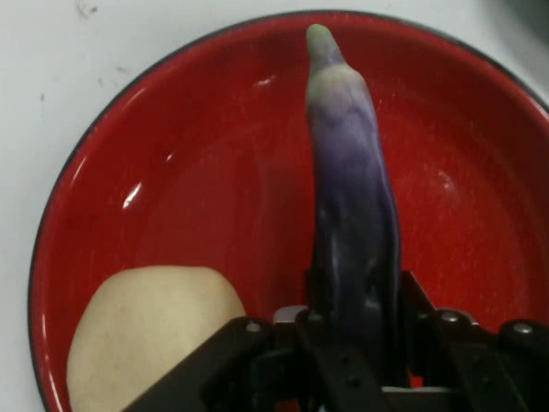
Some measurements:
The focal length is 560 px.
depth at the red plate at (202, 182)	0.271 meters
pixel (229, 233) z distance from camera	0.265 meters
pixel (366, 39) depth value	0.252 meters
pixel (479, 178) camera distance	0.258 meters
